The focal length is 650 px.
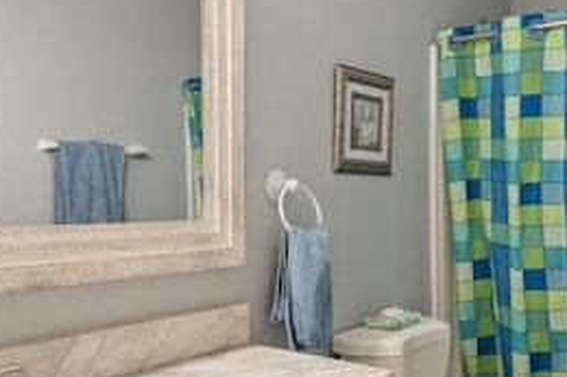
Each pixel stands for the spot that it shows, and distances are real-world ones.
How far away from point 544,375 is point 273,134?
1.38 meters

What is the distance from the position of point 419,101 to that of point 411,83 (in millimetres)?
87

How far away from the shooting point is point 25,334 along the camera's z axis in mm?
1253

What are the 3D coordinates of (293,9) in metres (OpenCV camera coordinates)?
(0.03, -0.50, 1.90)

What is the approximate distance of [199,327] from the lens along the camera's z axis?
1541 mm

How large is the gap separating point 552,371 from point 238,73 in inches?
61.8

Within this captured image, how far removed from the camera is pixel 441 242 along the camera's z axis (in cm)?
250

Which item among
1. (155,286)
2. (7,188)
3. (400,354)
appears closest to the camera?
(7,188)

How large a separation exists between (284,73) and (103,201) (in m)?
0.69

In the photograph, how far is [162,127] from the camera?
1.55 m

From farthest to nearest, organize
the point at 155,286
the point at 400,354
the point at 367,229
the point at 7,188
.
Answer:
the point at 367,229
the point at 400,354
the point at 155,286
the point at 7,188

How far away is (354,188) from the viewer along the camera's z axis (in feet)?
6.96

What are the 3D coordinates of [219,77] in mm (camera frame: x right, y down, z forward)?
(-158, -270, 1642)

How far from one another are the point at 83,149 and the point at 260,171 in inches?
20.6

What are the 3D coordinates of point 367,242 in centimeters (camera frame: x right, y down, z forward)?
(29, 19, 217)

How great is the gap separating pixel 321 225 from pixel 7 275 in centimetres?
84

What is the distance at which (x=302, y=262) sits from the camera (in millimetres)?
1711

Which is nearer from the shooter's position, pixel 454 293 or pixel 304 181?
pixel 304 181

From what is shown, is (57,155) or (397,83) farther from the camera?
(397,83)

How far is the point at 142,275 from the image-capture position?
145 centimetres

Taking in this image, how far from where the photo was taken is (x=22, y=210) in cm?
128

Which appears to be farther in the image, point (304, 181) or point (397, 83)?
point (397, 83)

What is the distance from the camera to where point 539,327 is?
2.30m
